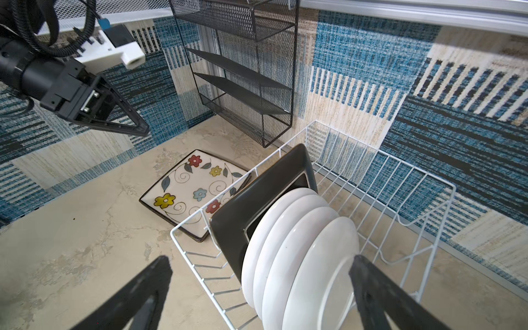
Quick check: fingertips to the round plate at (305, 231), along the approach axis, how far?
11.6 cm
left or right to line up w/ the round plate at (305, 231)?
right
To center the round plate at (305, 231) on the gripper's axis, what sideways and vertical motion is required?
5.9 cm to the right, 9.6 cm down
